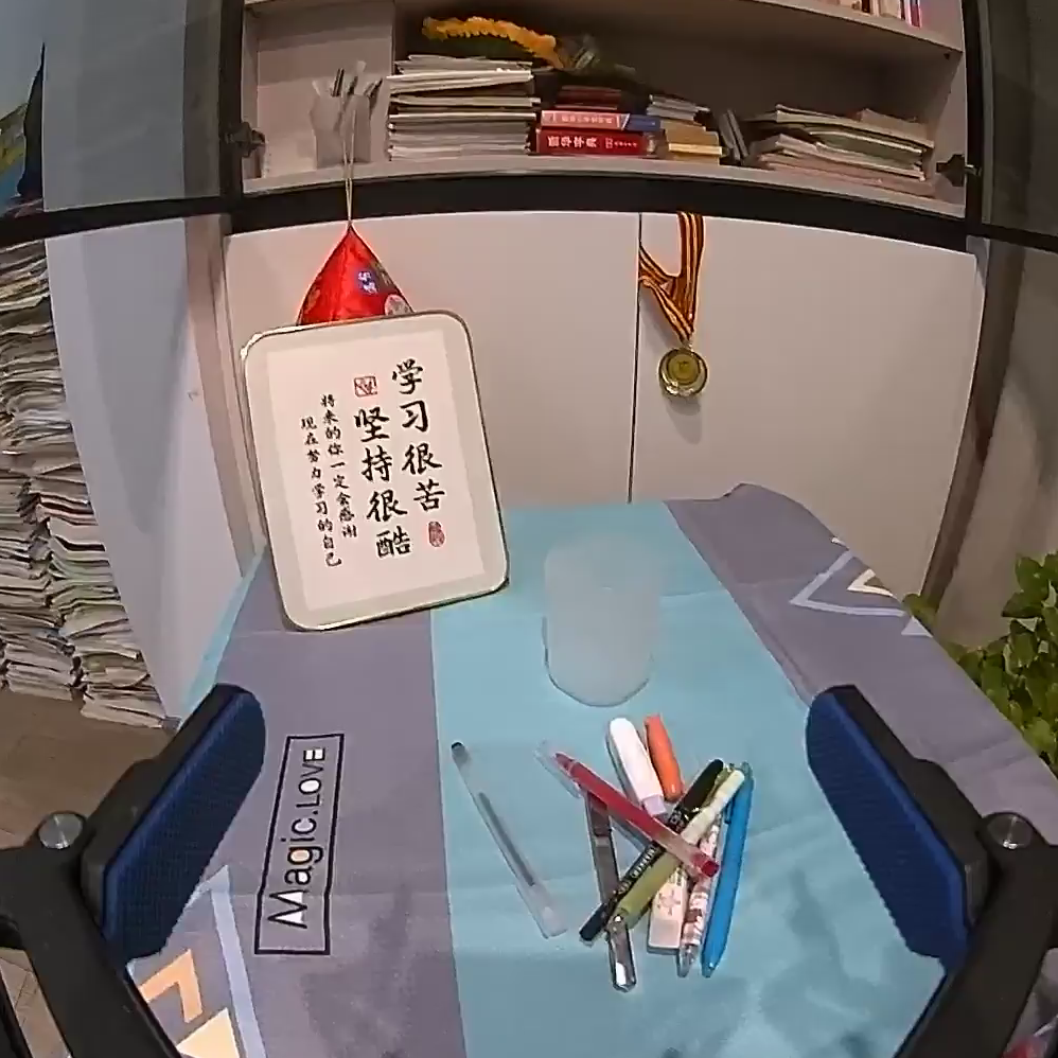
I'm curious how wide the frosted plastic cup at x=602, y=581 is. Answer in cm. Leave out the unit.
7.4
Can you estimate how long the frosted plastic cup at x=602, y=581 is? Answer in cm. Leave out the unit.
11.5
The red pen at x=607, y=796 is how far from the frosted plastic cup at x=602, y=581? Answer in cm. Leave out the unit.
13.9
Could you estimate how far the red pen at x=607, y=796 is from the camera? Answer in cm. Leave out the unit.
33.3
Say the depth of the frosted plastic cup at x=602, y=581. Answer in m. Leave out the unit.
0.415
